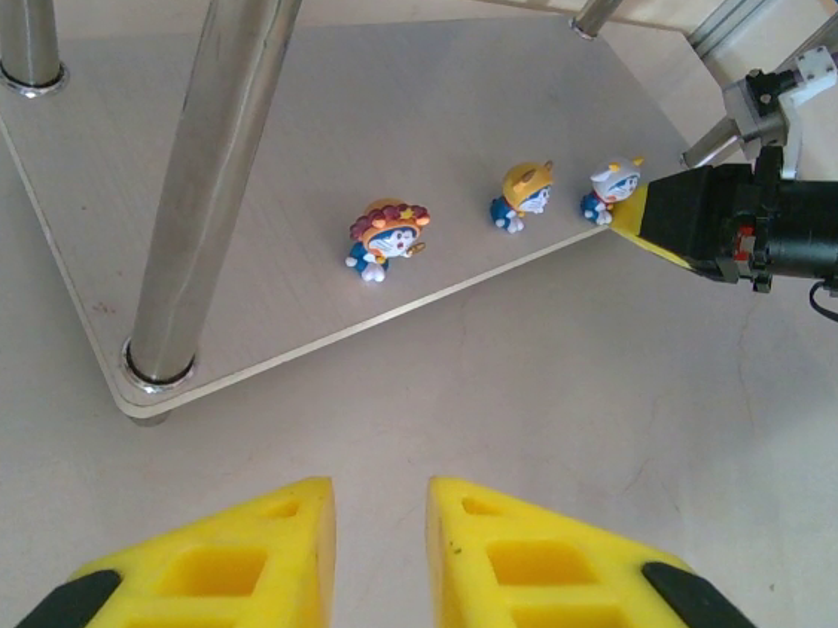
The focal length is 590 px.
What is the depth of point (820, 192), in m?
0.318
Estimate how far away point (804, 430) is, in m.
0.489
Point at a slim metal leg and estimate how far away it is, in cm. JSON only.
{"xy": [215, 157], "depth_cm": 12.9}
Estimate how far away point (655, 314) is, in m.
0.485
